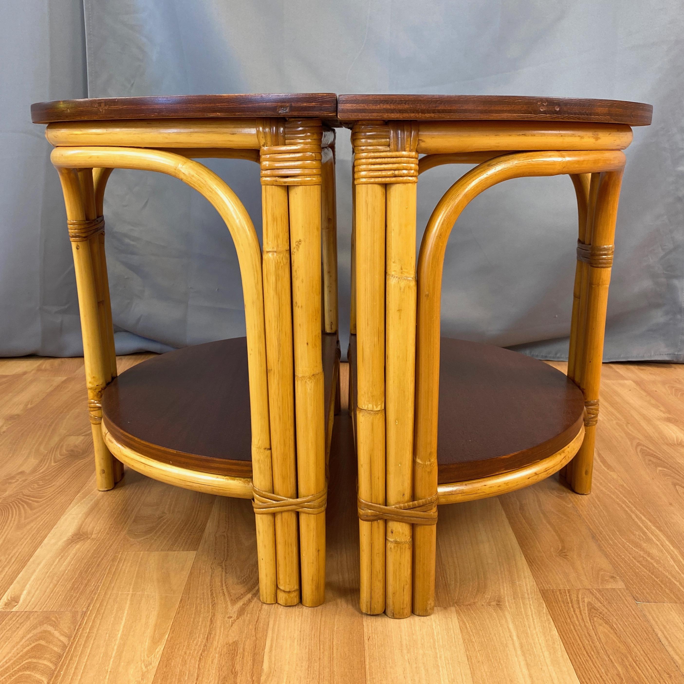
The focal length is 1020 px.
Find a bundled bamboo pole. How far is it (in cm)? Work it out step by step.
Position in the image: (400, 366)
Edge pixels: (397, 616), (400, 124)
Apparent span = sqrt((400 - 397)^2 + (616 - 124)^2) = 492 px
Physical span ≈ 51.6 cm
Distance from the camera = focal length * physical span / apparent span = 1020 * 51.6 / 492 = 107.0 cm
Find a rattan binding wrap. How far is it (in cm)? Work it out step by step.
Position in the image: (400, 512)
Edge pixels: (358, 511), (436, 512)
Apparent span = sqrt((436 - 358)^2 + (512 - 511)^2) = 78 px
Physical span ≈ 8.5 cm
Distance from the camera = focal length * physical span / apparent span = 1020 * 8.5 / 78 = 111.2 cm
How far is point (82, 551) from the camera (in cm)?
127.4
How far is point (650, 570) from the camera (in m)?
1.223
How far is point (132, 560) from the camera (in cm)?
125.5
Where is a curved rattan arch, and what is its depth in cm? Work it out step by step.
Position in the image: (430, 332)
Edge pixels: (413, 598), (519, 154)
Apparent span = sqrt((519 - 413)^2 + (598 - 154)^2) = 456 px
Physical span ≈ 48.6 cm
Distance from the camera = focal length * physical span / apparent span = 1020 * 48.6 / 456 = 108.7 cm
